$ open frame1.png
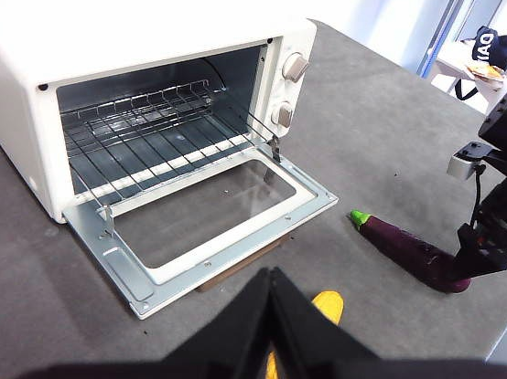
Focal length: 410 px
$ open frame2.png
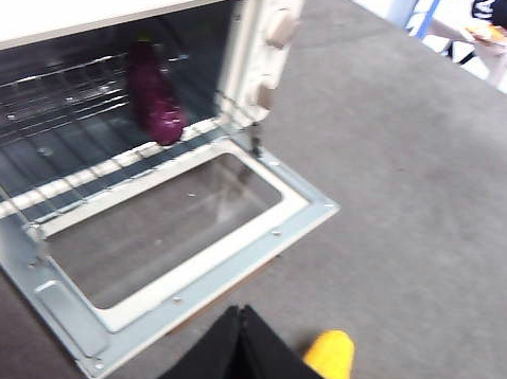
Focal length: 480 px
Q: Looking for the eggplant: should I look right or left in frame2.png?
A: left
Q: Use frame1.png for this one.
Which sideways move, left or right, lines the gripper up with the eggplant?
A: right
